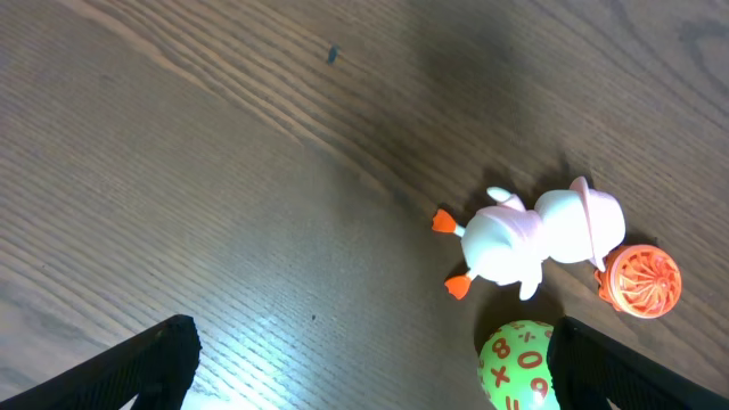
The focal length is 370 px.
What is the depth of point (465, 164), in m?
0.284
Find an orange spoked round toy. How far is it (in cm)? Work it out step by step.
Pixel: (639, 279)
Opposite edges: (617, 310), (663, 251)
Apparent span = sqrt((663 - 617)^2 + (310 - 251)^2) = 75 px
True span: about 5.5 cm
Depth = focal length * true span / apparent span = 370 * 5.5 / 75 = 27.1 cm
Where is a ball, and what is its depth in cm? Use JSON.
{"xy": [515, 376], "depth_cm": 21.7}
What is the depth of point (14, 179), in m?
0.258
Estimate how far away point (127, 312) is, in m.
0.256
